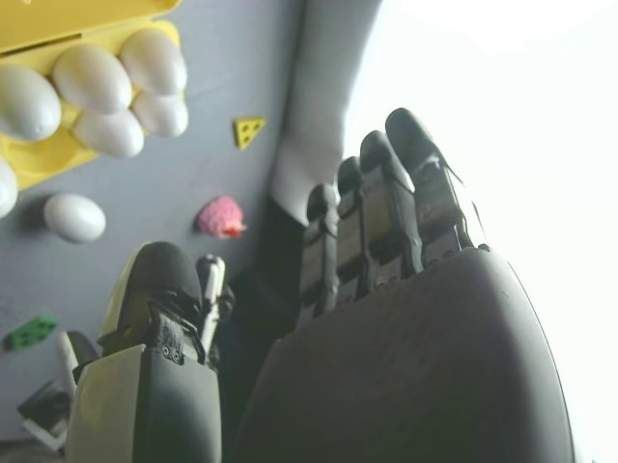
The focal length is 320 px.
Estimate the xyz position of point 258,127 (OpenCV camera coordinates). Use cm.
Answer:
(-10.1, -16.5, 44.3)

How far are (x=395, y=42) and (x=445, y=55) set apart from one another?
0.183 feet

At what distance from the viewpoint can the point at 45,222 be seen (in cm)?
29.4

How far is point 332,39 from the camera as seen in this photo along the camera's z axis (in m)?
0.364

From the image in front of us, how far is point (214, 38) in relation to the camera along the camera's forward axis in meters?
0.296

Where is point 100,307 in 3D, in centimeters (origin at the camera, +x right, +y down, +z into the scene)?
(-34.0, 9.1, 46.8)

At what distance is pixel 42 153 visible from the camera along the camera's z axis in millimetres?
229

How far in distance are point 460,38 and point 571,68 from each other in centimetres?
10.0

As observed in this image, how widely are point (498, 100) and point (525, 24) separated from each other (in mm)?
71

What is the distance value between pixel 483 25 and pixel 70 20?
310mm

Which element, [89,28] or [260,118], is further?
[260,118]

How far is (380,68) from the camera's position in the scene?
0.365 metres

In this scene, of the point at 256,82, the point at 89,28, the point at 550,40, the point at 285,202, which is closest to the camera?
the point at 89,28

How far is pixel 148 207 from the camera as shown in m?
0.395

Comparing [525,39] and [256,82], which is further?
[256,82]

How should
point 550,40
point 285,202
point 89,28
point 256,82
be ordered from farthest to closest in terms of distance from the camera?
point 285,202, point 256,82, point 550,40, point 89,28

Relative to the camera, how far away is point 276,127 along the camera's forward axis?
0.497 metres

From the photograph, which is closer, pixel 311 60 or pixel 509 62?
pixel 509 62

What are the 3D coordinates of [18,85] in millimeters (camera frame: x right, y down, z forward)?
(-172, -89, 170)

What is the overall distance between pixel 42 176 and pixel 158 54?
12.5cm

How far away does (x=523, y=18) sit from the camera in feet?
0.849

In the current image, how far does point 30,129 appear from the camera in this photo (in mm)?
178

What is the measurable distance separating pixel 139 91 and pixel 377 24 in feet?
0.784
